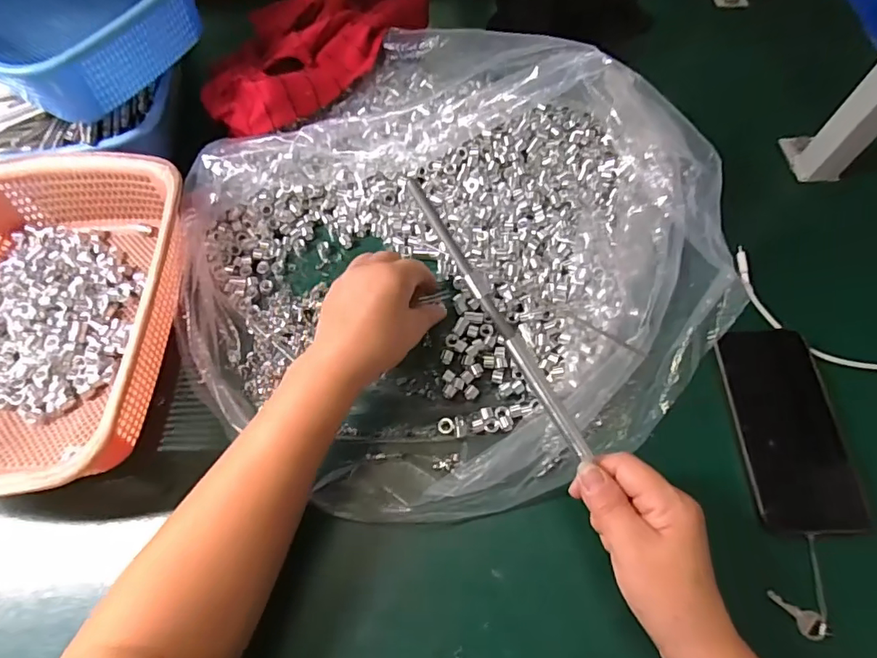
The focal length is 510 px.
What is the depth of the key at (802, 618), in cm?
35.0
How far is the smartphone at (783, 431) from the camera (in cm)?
39.8
